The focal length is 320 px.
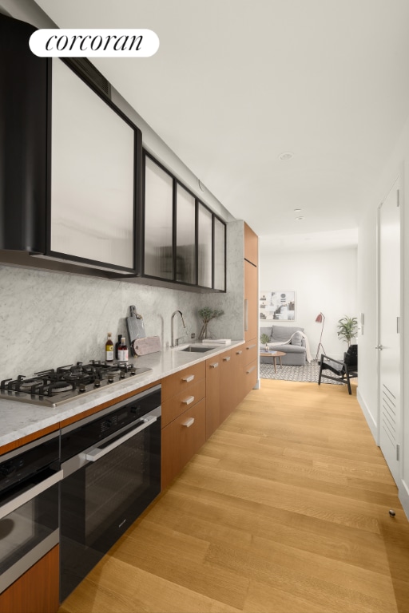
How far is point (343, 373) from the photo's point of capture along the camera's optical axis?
491cm

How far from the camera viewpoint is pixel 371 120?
6.91 feet

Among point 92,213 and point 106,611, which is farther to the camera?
point 92,213

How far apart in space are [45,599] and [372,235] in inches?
149

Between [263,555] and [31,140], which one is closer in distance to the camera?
[31,140]

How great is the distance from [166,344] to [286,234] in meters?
2.94

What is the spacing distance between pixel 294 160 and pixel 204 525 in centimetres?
279

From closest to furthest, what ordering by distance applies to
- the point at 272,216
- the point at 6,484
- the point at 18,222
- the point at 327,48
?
1. the point at 6,484
2. the point at 18,222
3. the point at 327,48
4. the point at 272,216

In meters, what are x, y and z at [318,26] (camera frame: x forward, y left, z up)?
(1.42, -0.51, 1.26)

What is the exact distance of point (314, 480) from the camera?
2.36 m

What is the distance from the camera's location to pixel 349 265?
763 centimetres

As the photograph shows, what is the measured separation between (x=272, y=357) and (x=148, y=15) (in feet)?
22.4

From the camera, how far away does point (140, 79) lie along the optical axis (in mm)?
1757

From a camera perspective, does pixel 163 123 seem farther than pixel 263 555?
Yes

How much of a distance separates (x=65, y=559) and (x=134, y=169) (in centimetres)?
214

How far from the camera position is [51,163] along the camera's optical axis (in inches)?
56.6

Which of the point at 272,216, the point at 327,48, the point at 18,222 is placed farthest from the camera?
the point at 272,216

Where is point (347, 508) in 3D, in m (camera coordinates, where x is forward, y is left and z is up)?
(2.04, -0.92, -1.31)

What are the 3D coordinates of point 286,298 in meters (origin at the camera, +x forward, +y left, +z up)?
(8.15, -2.12, 0.22)

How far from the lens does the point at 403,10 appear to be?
4.38ft

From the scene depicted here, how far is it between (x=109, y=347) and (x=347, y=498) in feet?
6.48

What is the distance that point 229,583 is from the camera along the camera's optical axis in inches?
57.7

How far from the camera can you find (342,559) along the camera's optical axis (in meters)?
1.61
